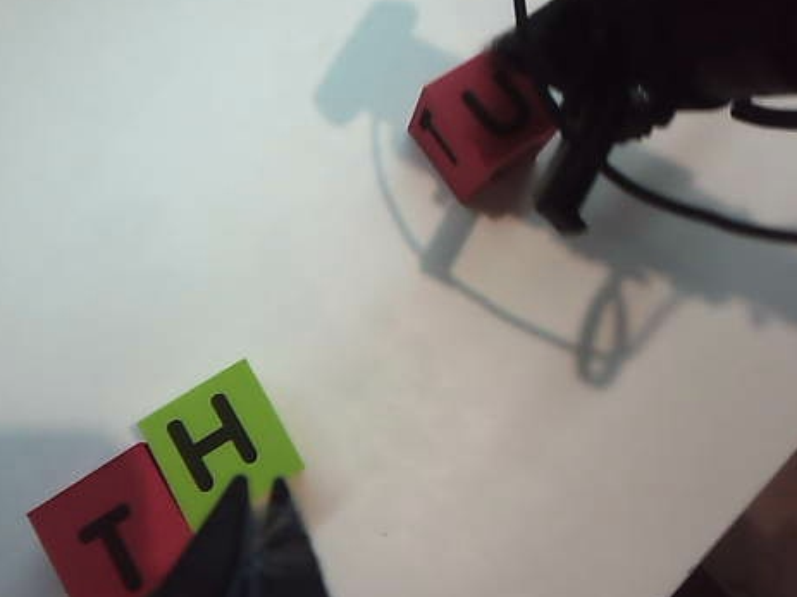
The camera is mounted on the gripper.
Test item: indicate whether the red block located at (114, 530) is located left or right of the gripper. -> Left
On which side, left or right, of the fingers is the green block located at (221, 430)? -> Left
Robot, how far forward along the gripper's axis is the red block located at (114, 530) from your fingertips? Round it. -> 14 cm
How far to go forward till I'm level with the green block located at (221, 430)? Round it. -> 17 cm
